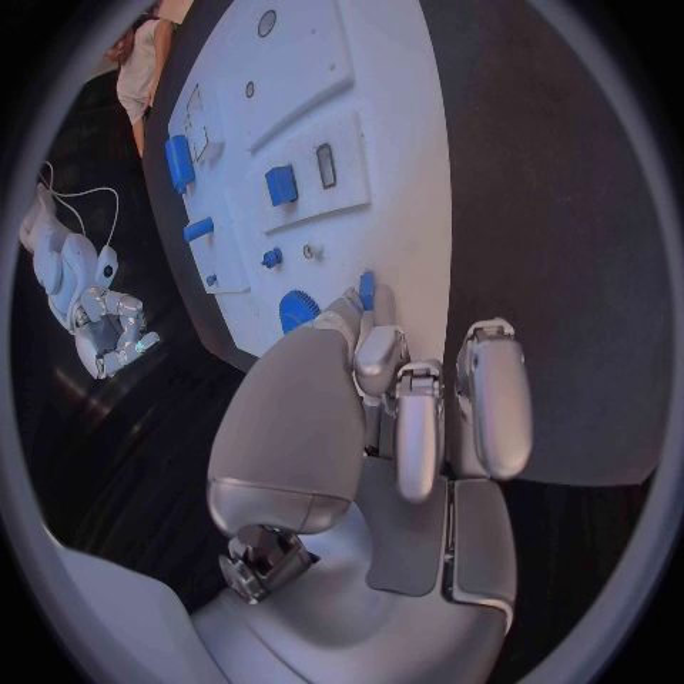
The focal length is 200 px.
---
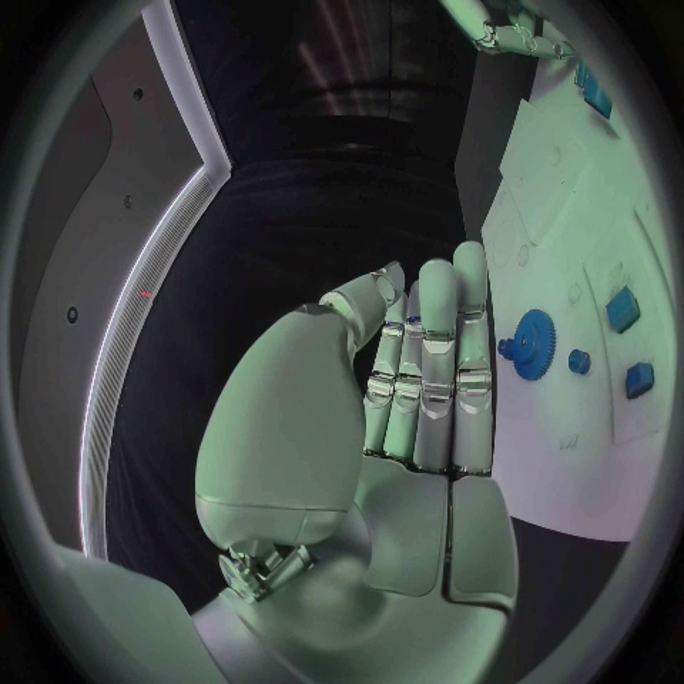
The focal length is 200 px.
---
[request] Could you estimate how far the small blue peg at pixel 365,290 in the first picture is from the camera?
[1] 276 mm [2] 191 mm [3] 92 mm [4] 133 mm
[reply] 4
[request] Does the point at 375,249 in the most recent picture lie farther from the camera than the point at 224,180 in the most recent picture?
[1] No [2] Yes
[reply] 1
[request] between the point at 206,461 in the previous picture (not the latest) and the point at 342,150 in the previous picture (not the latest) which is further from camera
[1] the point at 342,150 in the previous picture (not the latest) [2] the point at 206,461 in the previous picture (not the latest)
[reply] 2
